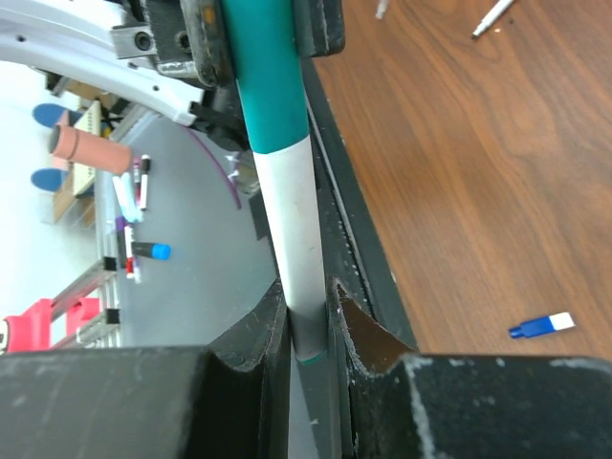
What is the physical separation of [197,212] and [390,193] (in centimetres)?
33.8

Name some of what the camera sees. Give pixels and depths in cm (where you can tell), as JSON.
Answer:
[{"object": "brown wooden table", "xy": [459, 192], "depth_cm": 36.5}, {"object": "short blue-and-white cap", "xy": [540, 327], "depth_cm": 29.6}, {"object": "green cap", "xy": [266, 76], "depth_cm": 7.1}, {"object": "grey pen", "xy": [495, 14]}, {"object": "white pen", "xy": [295, 239], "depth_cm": 9.8}]

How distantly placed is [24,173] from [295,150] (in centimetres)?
269.6

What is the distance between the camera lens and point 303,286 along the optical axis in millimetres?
110

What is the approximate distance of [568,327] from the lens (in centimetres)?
29.4

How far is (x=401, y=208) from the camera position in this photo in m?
0.401

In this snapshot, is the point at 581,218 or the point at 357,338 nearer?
the point at 357,338

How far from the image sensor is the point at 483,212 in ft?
1.143

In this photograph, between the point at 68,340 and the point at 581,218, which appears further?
the point at 68,340

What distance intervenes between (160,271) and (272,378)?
0.637 meters

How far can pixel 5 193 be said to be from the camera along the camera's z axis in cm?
206.4

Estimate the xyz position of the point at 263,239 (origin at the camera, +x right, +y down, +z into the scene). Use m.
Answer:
(-0.068, 0.006, 0.509)

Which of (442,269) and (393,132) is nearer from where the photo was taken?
(442,269)

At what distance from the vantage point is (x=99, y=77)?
1.136ft

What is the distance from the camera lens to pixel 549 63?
0.334 meters

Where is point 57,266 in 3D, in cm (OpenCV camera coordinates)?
(-146.5, 17.7, 212.9)

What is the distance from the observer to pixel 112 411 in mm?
31

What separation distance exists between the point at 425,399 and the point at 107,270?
81.3cm
